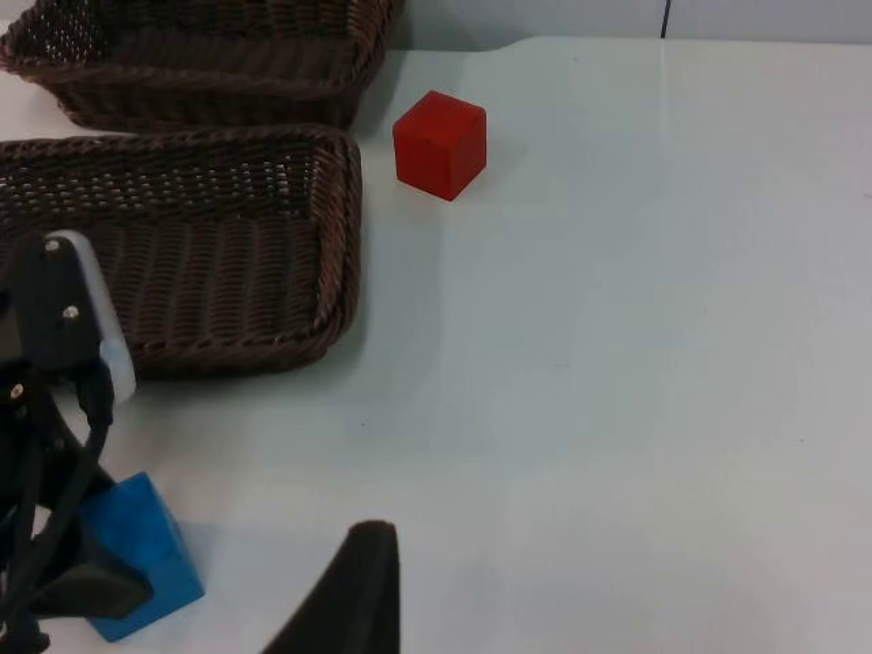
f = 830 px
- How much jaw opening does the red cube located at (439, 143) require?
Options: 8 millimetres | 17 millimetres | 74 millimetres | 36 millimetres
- 74 millimetres
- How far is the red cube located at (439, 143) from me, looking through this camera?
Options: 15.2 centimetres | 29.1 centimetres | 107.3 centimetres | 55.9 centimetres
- 55.9 centimetres
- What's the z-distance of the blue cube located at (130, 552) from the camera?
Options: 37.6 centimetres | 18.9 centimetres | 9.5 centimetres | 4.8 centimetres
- 37.6 centimetres
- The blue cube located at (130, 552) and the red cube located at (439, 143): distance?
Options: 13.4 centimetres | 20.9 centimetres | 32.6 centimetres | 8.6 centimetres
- 32.6 centimetres
